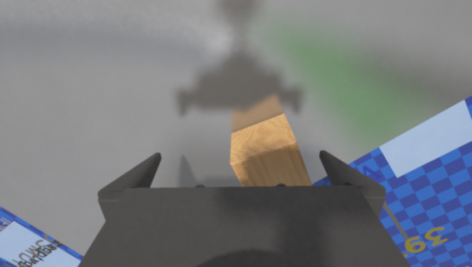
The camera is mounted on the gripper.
> How should I move — left/right, up/down — so the gripper aims at the spot at pixel x=424, y=178? No need to be exact.
right 0.16 meters; down 0.05 meters
> In gripper-forward terms, how far away is the spot at pixel x=0, y=159 from the tips? No need to be exact.
0.03 meters
> Tell me how much farther the gripper must advance to line up with the spot at pixel x=424, y=178. No need to be exact.
0.03 meters
